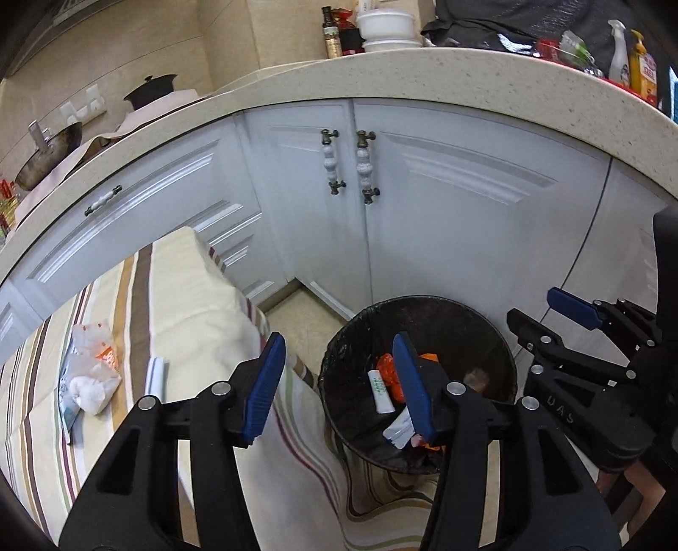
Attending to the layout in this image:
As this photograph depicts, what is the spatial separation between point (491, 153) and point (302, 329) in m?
0.822

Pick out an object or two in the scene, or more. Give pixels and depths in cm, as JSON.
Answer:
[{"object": "black trash bin", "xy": [487, 335], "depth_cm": 34.1}, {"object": "paper strip", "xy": [154, 375], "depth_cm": 15.0}, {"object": "speckled counter", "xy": [423, 72], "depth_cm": 19.3}, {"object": "striped table", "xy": [182, 305], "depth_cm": 21.7}]

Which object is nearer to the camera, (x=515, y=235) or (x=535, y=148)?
(x=535, y=148)

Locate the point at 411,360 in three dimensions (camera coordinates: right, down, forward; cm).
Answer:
(2.9, 3.5, 9.9)

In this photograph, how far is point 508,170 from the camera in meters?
0.220

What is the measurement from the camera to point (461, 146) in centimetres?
24.7

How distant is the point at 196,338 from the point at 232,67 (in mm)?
945

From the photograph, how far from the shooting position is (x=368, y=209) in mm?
440

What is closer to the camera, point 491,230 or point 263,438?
point 263,438

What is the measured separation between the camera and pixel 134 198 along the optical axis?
1.529ft

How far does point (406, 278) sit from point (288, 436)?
352 mm

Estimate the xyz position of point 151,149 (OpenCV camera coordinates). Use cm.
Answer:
(-44.0, -28.9, 43.9)

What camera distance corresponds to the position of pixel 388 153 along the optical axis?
0.335m

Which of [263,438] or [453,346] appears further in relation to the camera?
[453,346]

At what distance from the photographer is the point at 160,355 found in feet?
0.574

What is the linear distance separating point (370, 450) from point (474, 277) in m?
0.272

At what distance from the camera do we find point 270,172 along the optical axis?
63.2cm

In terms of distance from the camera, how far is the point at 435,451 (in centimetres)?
28.1
